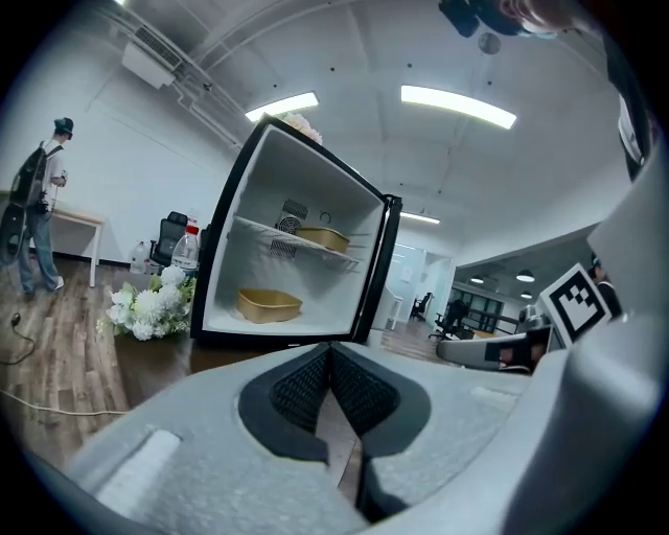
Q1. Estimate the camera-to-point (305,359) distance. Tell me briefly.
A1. The depth is 83 millimetres.

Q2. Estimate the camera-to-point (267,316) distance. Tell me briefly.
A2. The depth is 333 millimetres.

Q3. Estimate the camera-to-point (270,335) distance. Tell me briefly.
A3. The depth is 313 millimetres.

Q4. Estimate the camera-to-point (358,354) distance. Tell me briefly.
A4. The depth is 89 millimetres.

